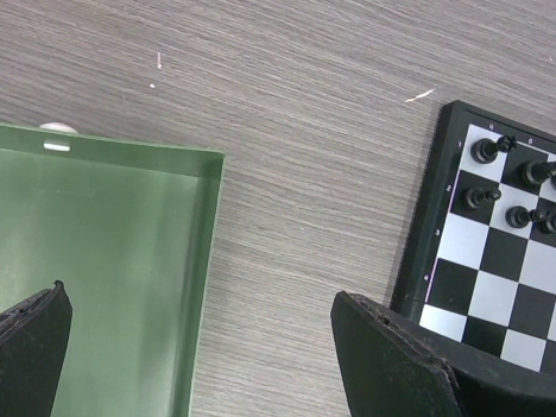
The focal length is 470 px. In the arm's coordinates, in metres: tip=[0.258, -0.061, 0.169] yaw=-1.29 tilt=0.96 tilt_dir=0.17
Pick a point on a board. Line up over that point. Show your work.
Board: at (499, 288)
Spot straight below the gripper: (169, 295)
Offset right in the image ≈ 0.225 m
Offset up in the image ≈ 0.003 m
Image right, in the arm's axes = (cos(yaw), sin(yaw)) = (cos(-1.29), sin(-1.29)) = (0.277, -0.961)
Image up, in the arm's axes = (-sin(yaw), cos(yaw)) = (0.961, 0.277)
Move = offset right × image right + offset up × image up = 0.225 × (0.277, -0.961) + 0.003 × (0.961, 0.277) = (0.065, -0.215) m
Goal = tip + move = (0.258, -0.061) + (0.065, -0.215) = (0.323, -0.276) m
Distance to move = √(0.065² + (-0.215)²) = 0.225 m
Lined up before the move (within 0.02 m)? 0.225 ≥ 0.02, so no
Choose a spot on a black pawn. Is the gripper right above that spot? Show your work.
Black pawn: at (486, 150)
Spot straight below the gripper: (169, 295)
Offset right in the image ≈ 0.214 m
Offset up in the image ≈ 0.097 m
Image right, in the arm's axes = (cos(yaw), sin(yaw)) = (cos(-1.29), sin(-1.29)) = (0.277, -0.961)
Image up, in the arm's axes = (-sin(yaw), cos(yaw)) = (0.961, 0.277)
Move = offset right × image right + offset up × image up = 0.214 × (0.277, -0.961) + 0.097 × (0.961, 0.277) = (0.152, -0.179) m
Goal = tip + move = (0.258, -0.061) + (0.152, -0.179) = (0.410, -0.240) m
Distance to move = √(0.152² + (-0.179)²) = 0.235 m
Lined up (within 0.02 m)? 0.235 ≥ 0.02, so no
